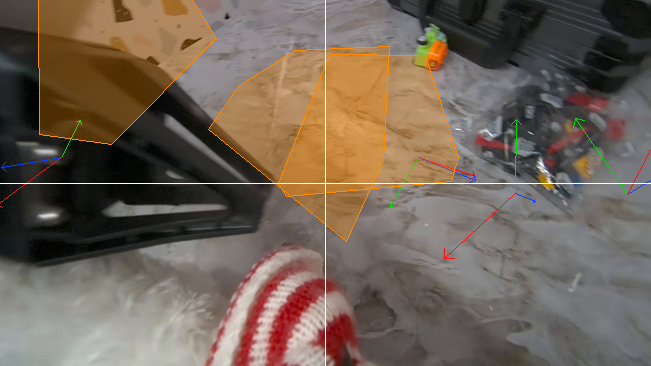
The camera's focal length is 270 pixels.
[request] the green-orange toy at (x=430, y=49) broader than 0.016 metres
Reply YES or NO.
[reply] YES
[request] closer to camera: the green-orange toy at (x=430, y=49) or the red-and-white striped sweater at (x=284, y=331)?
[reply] red-and-white striped sweater
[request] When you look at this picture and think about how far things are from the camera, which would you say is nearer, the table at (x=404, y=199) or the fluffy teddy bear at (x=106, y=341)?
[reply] fluffy teddy bear
